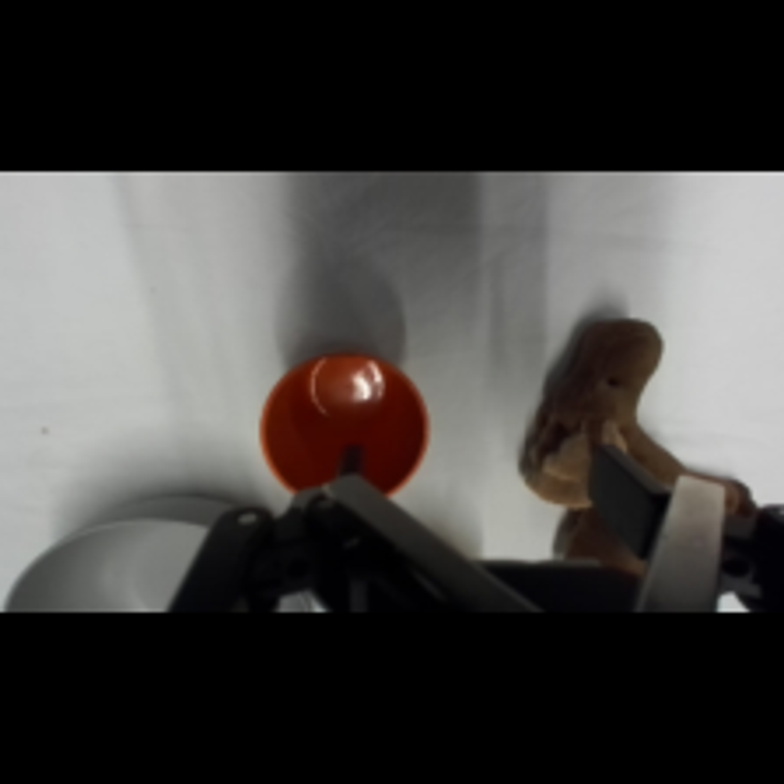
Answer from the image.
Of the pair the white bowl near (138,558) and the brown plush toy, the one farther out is the white bowl.
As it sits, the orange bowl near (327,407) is 0.070 m tall.
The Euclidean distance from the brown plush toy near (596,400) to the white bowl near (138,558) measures 0.318 m.
